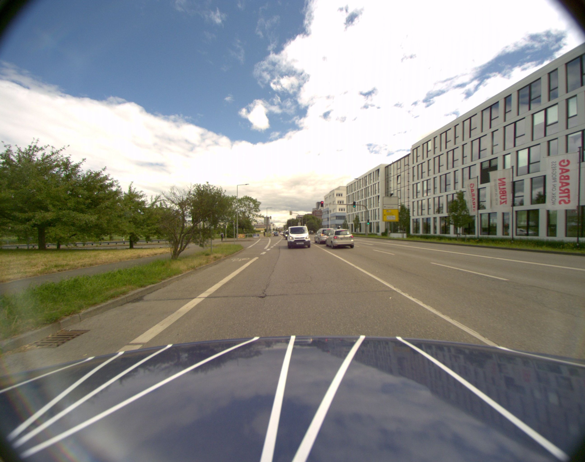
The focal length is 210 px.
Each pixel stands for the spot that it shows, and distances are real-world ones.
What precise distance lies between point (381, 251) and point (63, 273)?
16169 millimetres

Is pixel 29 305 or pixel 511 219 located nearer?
pixel 29 305

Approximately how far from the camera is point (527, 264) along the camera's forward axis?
822 cm

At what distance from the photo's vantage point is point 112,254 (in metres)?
13.0

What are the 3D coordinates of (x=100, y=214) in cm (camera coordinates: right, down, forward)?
(-1254, -124, 1336)

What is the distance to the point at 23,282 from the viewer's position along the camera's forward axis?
21.9 feet

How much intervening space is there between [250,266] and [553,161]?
2295 cm

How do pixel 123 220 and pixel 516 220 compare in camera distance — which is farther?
pixel 516 220

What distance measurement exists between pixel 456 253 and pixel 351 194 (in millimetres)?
64666

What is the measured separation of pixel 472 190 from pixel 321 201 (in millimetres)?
18867

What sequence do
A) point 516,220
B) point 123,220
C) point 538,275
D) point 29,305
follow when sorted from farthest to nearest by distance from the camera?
point 516,220, point 123,220, point 538,275, point 29,305

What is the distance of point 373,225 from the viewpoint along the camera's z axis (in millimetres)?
57985

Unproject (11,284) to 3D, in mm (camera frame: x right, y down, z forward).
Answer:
(-8797, 1591, 6415)

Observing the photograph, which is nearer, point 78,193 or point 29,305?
point 29,305

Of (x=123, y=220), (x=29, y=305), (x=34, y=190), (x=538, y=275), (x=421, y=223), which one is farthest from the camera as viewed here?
(x=421, y=223)

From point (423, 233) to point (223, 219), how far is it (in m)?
40.4

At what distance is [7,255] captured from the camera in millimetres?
10441

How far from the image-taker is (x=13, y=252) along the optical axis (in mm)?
11724

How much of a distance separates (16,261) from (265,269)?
36.0 ft

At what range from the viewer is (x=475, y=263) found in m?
8.81

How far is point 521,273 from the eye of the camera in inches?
266

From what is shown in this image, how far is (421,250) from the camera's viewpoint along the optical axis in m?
14.0

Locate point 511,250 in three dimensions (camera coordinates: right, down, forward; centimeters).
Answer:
(1242, 97, 1171)
